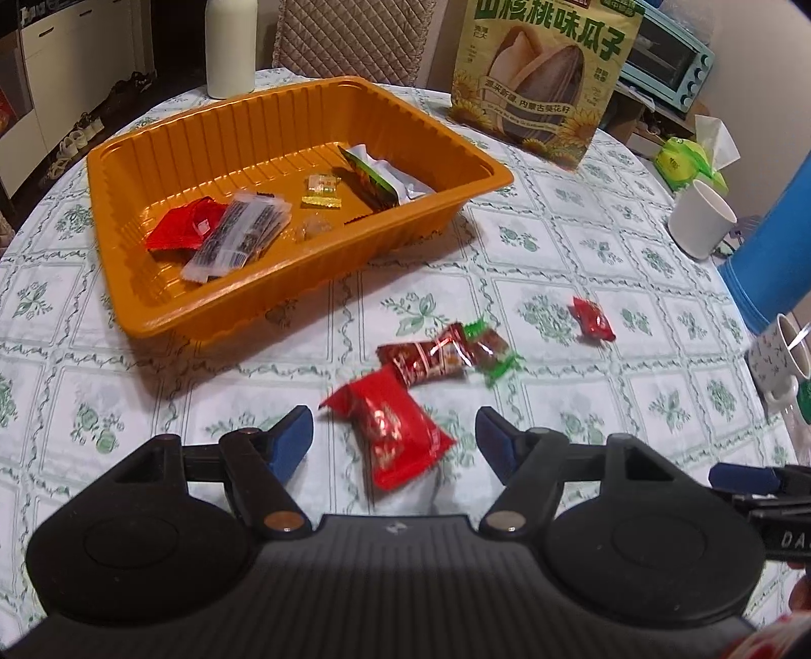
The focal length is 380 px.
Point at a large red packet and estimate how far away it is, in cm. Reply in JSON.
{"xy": [398, 431], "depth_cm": 16.8}
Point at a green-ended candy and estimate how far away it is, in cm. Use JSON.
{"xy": [491, 355], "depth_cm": 22.3}
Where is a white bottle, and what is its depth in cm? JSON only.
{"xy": [229, 45], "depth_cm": 33.9}
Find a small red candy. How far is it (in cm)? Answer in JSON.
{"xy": [590, 319], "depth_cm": 25.8}
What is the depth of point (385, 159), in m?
0.331
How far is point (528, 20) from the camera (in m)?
0.295
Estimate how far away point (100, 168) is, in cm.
19.2
